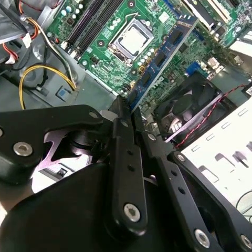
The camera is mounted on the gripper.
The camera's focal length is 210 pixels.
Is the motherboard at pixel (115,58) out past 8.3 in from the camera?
yes
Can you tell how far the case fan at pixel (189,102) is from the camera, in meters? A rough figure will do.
0.29 m
